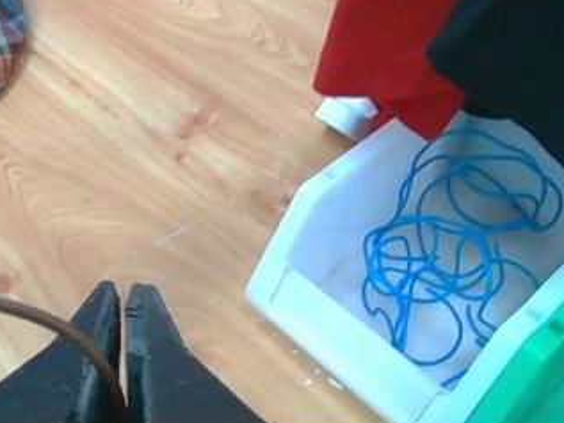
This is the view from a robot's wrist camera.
[request] Guess how far the point at [486, 128] is from the lens. Answer in metres. Round it.
[reply] 0.45m
[request] What distance separates the point at [445, 39] from the camera, in metres? Round it.
[reply] 0.29m
[request] Is it the point at [173, 345] or the point at [502, 290] that's farther from the camera?
[reply] The point at [502, 290]
[request] Distance of the point at [406, 260] relative to the point at [445, 39], in metres? Round it.
[reply] 0.17m
[request] If you stretched a string from the point at [173, 345] straight to the point at [298, 400], how long would it be, in metres? Round it.
[reply] 0.29m
[request] Could you figure out which of the point at [159, 320] and the point at [298, 400] is farther away?
[reply] The point at [298, 400]
